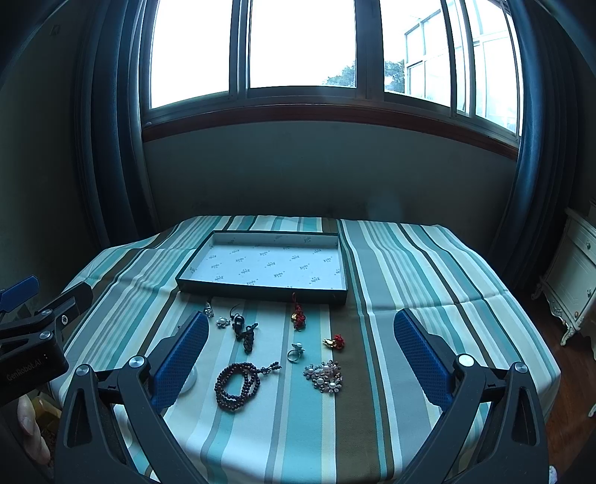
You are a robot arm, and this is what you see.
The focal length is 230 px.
the surface at (244, 422) z-depth ... 21.6 centimetres.
the surface at (457, 154) vs the surface at (398, 302) closest ... The surface at (398, 302).
lens-to-surface at (148, 216) distance ... 93.2 centimetres.
